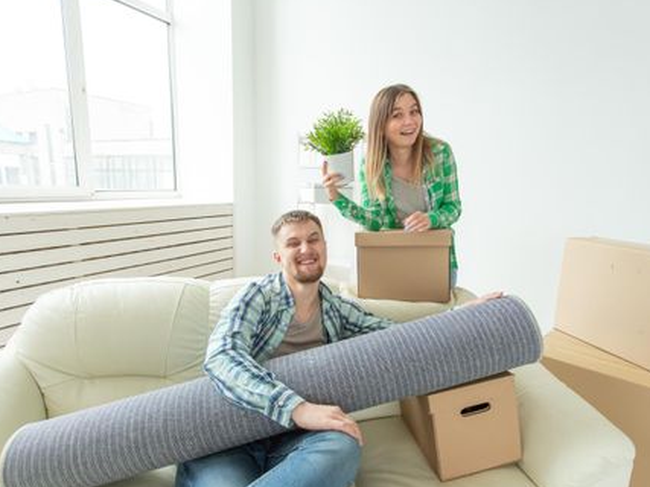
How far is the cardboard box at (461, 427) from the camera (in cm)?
101.4
